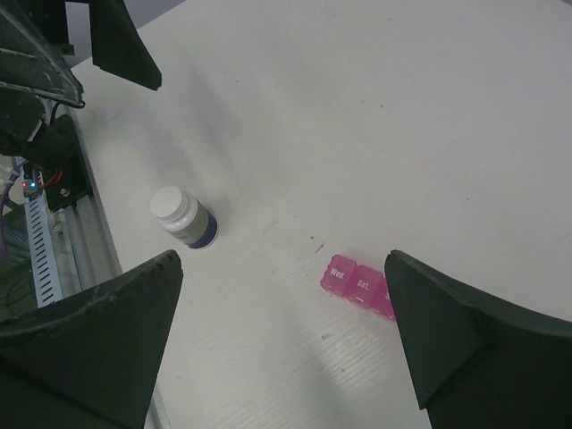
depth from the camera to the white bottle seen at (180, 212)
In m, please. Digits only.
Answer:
0.374
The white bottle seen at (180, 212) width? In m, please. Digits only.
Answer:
0.047
